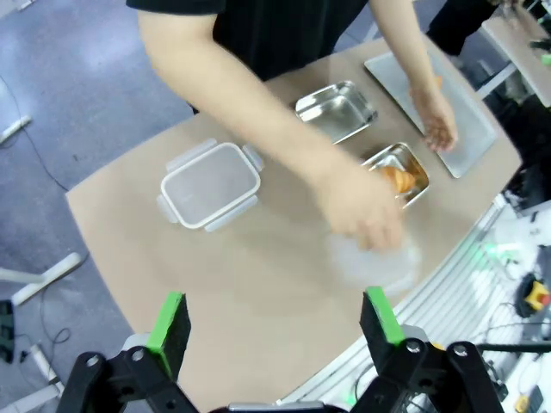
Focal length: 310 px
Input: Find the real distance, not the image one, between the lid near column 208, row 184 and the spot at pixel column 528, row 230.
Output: The estimated distance from the spot at pixel column 528, row 230 to the lid near column 208, row 184 is 91.8 centimetres.
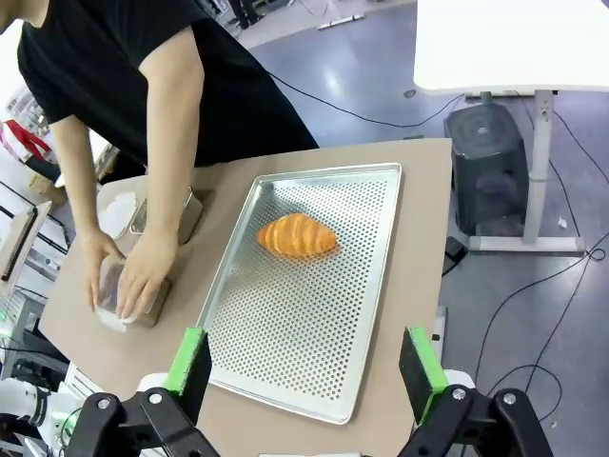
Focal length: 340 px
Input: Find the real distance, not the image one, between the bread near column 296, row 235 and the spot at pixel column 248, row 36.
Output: The estimated distance from the spot at pixel column 248, row 36 to the bread near column 296, row 235 is 392.6 centimetres.
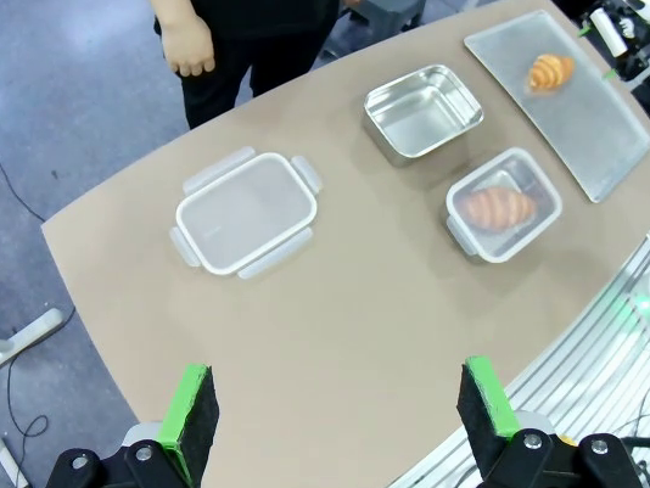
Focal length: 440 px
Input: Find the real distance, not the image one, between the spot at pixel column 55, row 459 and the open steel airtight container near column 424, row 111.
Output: The estimated distance from the open steel airtight container near column 424, row 111 to the spot at pixel column 55, row 459 is 158.3 centimetres.
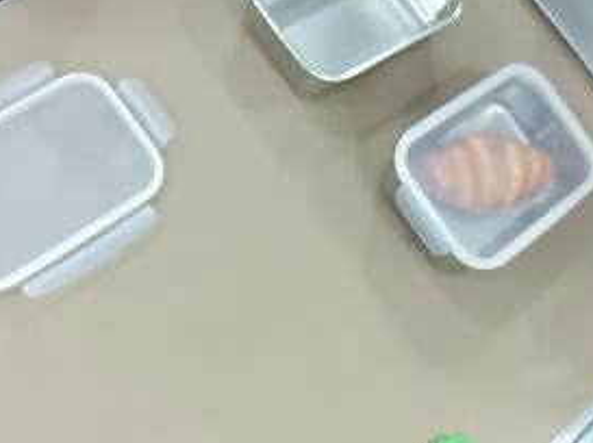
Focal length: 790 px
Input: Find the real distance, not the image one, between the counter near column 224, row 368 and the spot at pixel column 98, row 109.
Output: The estimated distance from the spot at pixel column 98, row 109 to the counter near column 224, row 368 is 23.5 centimetres.
